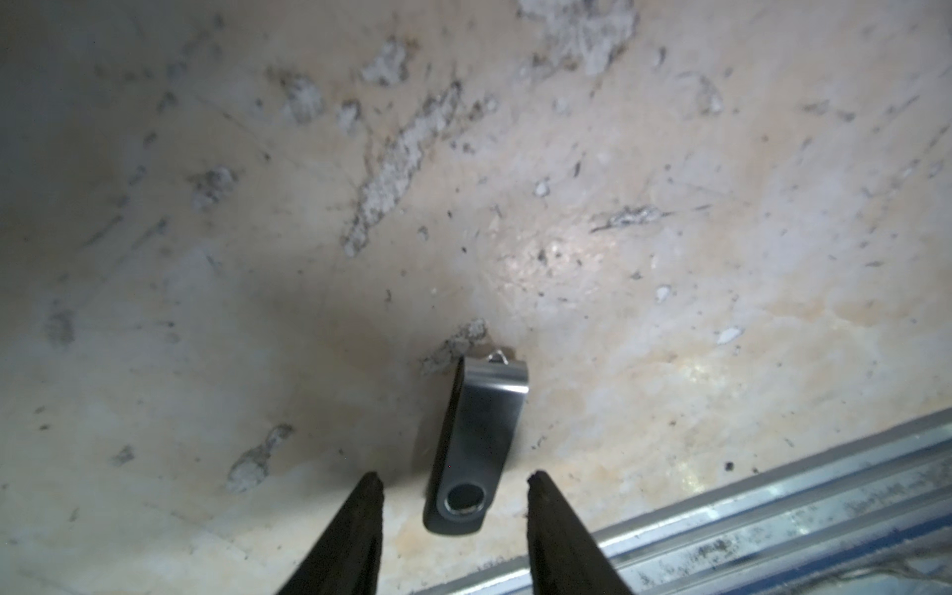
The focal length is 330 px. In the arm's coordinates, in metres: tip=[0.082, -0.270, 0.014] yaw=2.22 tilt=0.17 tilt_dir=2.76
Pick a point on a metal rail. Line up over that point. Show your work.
Metal rail: at (773, 504)
Where the gripper would land: (466, 486)
Gap right in the image ≈ 0.121 m
Gap up in the image ≈ -0.035 m
Image right, in the arm's axes = (cos(yaw), sin(yaw)) = (cos(2.22), sin(2.22)) = (-0.605, 0.797)
Image up, in the arm's axes = (-sin(yaw), cos(yaw)) = (-0.797, -0.605)
Move = gap right · image right + gap up · image up = 0.121 · (-0.605, 0.797) + (-0.035) · (-0.797, -0.605) = (-0.045, 0.118) m
Target = tip + move = (0.082, -0.270) + (-0.045, 0.118) = (0.037, -0.152) m
Distance to move = √((-0.045)² + 0.118²) = 0.126 m
Lined up before the move (within 0.02 m)? 0.126 ≥ 0.02, so no
